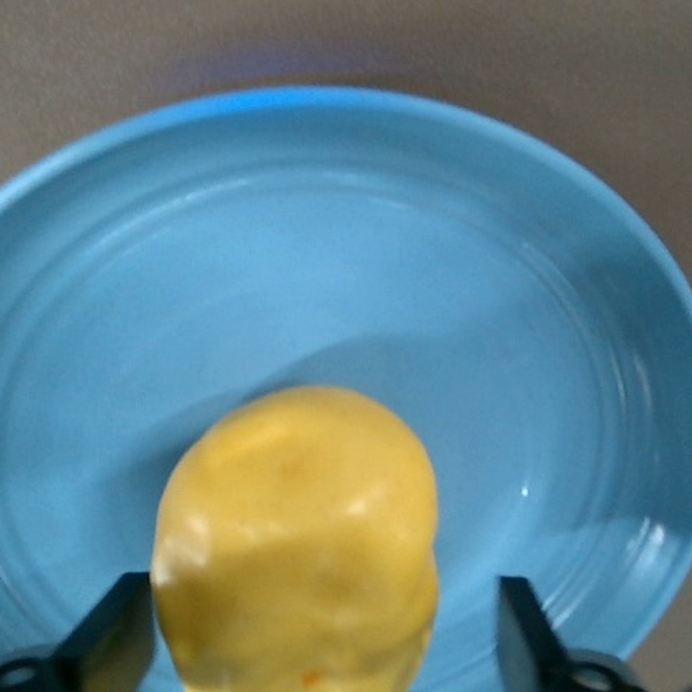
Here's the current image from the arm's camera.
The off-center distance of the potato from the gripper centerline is 0.5 centimetres left.
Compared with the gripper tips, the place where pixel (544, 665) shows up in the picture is lower.
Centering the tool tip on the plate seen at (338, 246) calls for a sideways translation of 0.3 centimetres right.
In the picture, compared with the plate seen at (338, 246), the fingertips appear lower.
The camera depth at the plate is 14.3 centimetres.
